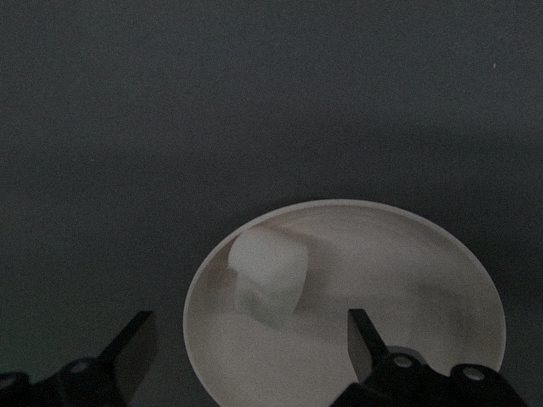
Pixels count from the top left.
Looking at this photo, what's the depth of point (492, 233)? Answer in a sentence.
Point (492, 233) sits 20.1 cm from the camera.
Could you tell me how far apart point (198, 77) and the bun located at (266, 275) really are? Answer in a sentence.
The bun located at (266, 275) lies at a distance from point (198, 77) of about 12.2 cm.
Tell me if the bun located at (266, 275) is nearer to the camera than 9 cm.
no
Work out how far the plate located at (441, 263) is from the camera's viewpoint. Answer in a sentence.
Judging by eye, the plate located at (441, 263) is 19.8 cm from the camera.
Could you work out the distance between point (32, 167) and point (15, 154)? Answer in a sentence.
A string stretched from point (32, 167) to point (15, 154) would measure 1.3 cm.
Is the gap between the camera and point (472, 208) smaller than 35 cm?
yes
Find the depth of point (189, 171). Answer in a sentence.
The camera depth at point (189, 171) is 21.1 cm.
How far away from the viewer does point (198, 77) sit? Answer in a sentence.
Point (198, 77) appears at a camera distance of 19.1 cm.
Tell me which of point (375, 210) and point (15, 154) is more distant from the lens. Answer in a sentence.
Out of point (375, 210) and point (15, 154), the one further from the camera is point (15, 154).
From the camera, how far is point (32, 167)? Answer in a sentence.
The distance from the camera to point (32, 167) is 22.4 cm.
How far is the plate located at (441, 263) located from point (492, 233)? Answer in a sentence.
Point (492, 233) lies at a distance from the plate located at (441, 263) of about 3.8 cm.
